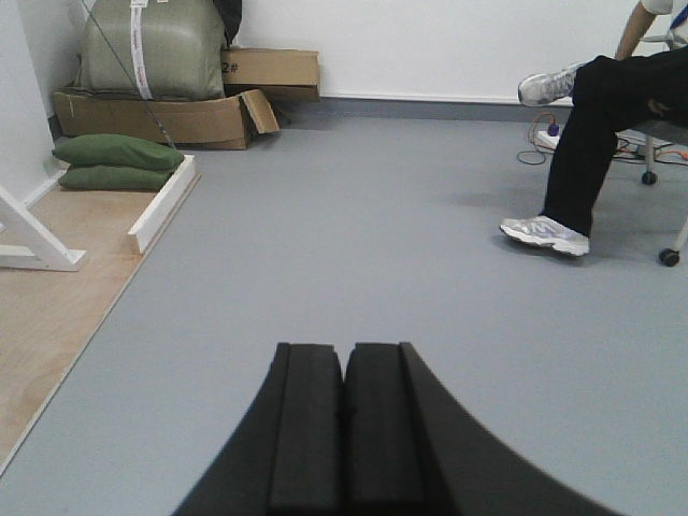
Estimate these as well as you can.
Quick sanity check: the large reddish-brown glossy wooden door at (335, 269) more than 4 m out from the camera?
This image doesn't seem to have a large reddish-brown glossy wooden door in it.

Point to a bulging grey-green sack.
(152, 48)

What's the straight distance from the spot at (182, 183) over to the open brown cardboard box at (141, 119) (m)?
Estimated: 0.58 m.

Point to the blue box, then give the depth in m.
I can't answer that: there isn't a blue box in the photo.

